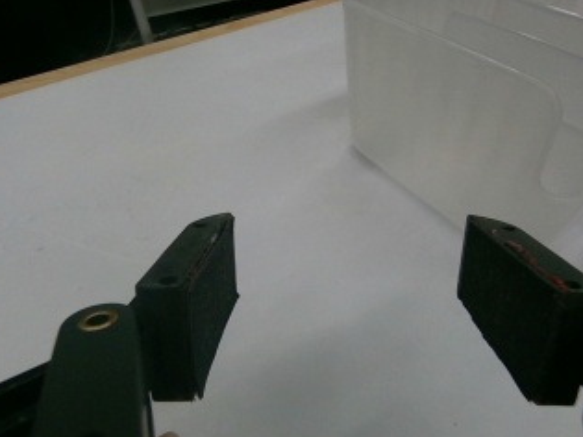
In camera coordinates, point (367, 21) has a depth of 183mm.
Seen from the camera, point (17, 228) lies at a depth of 227mm.
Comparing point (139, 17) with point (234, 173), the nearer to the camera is point (234, 173).
